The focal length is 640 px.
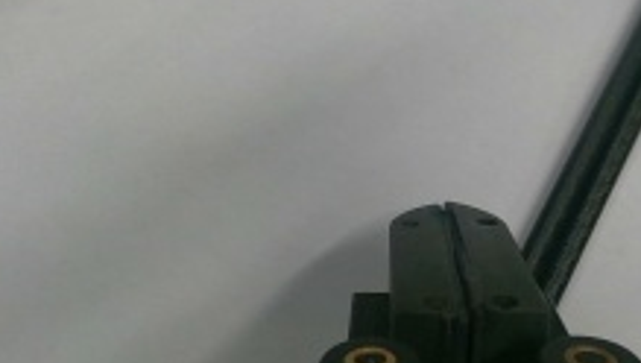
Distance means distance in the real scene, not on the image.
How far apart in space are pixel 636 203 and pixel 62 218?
0.359 feet

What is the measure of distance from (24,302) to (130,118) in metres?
0.040

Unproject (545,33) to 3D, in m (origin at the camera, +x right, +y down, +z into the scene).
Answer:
(0.048, -0.031, 0.132)

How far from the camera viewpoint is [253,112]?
12.9cm

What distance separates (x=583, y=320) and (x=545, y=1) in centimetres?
6.9

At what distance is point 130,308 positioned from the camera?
0.383ft

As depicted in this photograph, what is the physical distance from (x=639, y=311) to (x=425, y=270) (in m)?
0.053

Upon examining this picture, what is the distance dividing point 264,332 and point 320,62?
0.182 ft

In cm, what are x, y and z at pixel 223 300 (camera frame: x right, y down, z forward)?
(-1.7, 2.2, 11.6)

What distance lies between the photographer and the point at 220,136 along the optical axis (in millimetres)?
128

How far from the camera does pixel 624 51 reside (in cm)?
12.9

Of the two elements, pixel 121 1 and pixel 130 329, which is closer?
pixel 130 329

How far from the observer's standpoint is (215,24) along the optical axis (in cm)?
13.7

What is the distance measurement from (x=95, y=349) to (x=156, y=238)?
0.073 ft

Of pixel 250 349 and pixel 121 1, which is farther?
pixel 121 1

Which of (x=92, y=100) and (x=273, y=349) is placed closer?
(x=273, y=349)

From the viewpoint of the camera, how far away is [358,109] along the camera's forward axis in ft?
0.421

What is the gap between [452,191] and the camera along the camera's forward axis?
0.396 feet

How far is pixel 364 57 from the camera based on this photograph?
132 millimetres

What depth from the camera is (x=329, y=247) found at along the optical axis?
118 millimetres

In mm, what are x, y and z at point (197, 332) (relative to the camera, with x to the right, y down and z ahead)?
(-22, 27, 114)
